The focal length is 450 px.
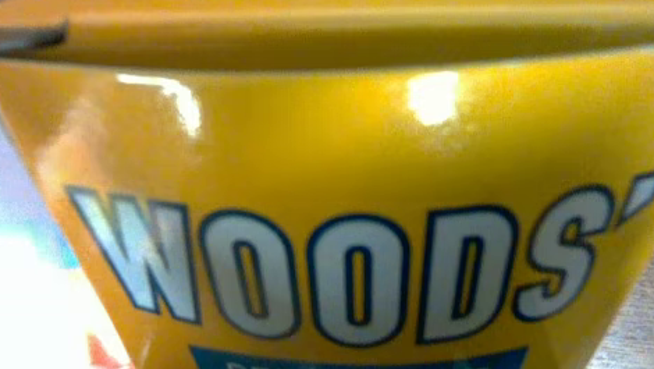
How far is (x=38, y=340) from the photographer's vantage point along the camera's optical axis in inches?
10.49

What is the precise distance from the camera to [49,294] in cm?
25.6

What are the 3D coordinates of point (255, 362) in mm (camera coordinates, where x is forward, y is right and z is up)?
(55, -9, -22)

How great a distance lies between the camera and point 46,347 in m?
0.27

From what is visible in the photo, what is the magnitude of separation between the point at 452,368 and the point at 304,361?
0.02 meters

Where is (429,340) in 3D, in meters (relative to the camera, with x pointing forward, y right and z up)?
(0.053, 0.012, -0.018)

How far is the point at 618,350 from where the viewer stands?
8.90 inches

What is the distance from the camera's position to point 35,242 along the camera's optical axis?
24.7 centimetres

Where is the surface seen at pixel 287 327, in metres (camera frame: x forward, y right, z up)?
(0.053, -0.005, -0.017)

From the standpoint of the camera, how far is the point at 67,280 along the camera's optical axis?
25.1 cm

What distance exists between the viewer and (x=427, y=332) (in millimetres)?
52

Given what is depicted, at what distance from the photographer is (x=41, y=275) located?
0.25 meters

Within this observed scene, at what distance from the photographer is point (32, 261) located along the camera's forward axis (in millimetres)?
251
